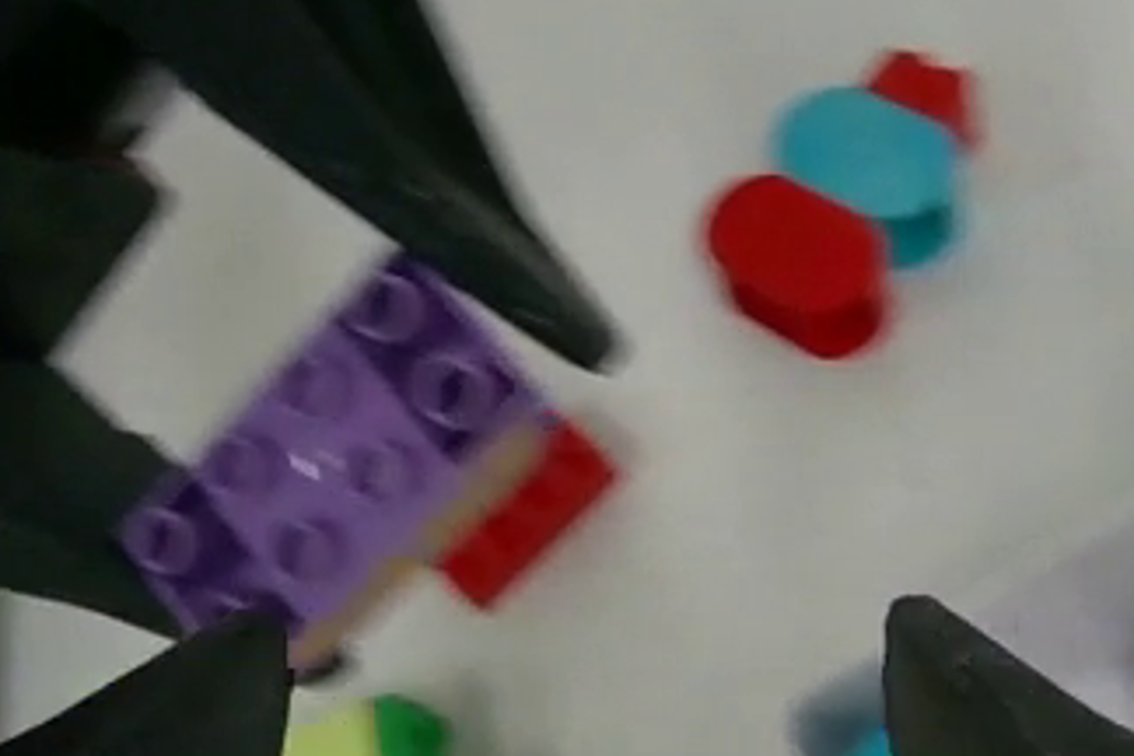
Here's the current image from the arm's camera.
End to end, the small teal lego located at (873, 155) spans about 6.6 centimeters.
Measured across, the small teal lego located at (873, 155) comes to 3.7 centimeters.
